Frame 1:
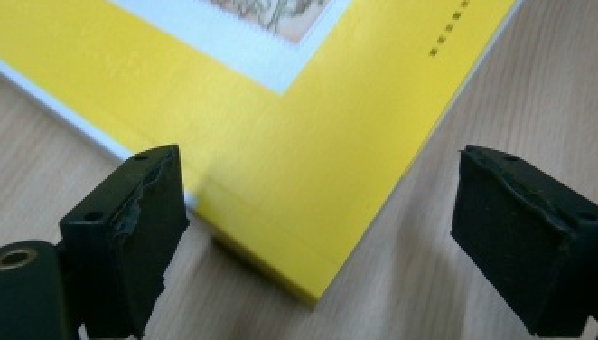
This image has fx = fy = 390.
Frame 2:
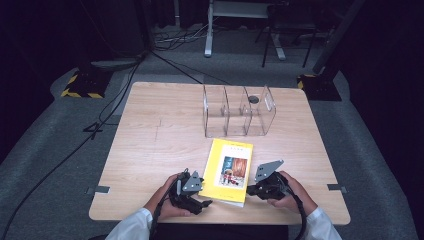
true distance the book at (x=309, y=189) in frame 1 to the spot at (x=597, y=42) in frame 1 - 5.2 inches
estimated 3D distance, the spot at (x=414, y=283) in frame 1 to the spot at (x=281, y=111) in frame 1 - 2.3 inches
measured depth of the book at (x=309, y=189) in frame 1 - 3.7 inches
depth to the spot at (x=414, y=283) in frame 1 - 4.2 inches
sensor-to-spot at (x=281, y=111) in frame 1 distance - 4.0 inches
